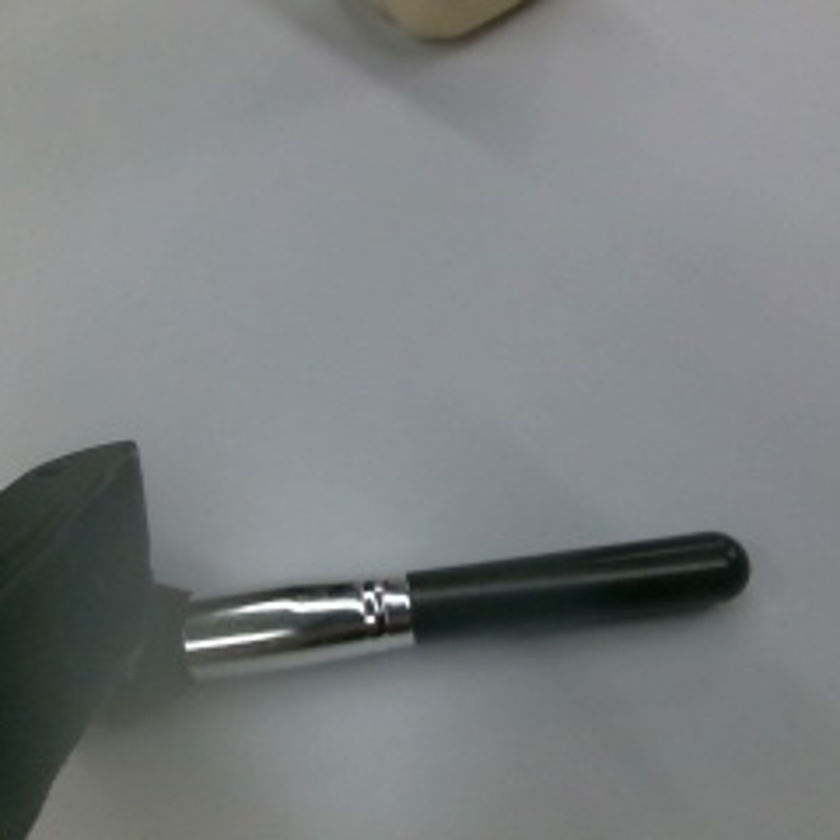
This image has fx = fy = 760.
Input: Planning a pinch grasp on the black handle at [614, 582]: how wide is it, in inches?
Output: 0.6in
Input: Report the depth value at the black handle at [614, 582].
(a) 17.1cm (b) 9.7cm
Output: (a) 17.1cm
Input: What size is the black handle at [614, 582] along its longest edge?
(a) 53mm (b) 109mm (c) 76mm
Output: (c) 76mm
